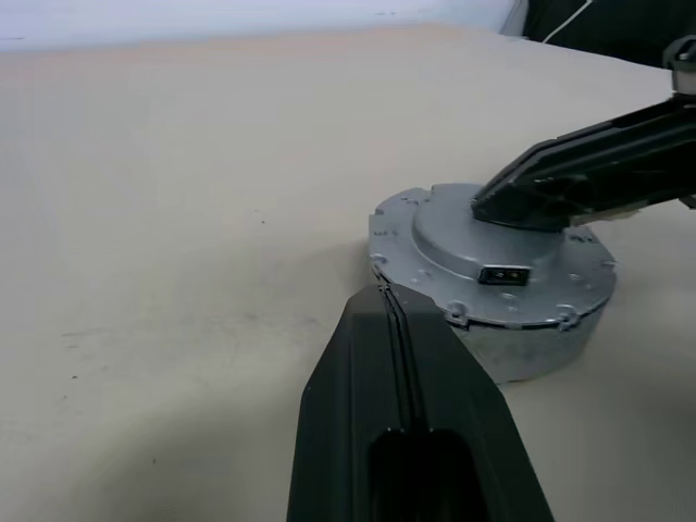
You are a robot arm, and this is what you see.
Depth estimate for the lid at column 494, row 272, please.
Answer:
14.3 cm.
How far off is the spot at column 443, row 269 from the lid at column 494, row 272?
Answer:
1.7 cm.
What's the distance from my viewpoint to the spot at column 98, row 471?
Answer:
12.2 cm.
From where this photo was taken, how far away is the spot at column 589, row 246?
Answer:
16.8 cm.
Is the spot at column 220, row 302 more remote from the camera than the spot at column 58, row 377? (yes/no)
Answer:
Yes.
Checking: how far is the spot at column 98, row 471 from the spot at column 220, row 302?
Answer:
7.6 cm.
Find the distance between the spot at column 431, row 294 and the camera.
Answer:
13.7 cm.
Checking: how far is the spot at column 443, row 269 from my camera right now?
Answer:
14.7 cm.
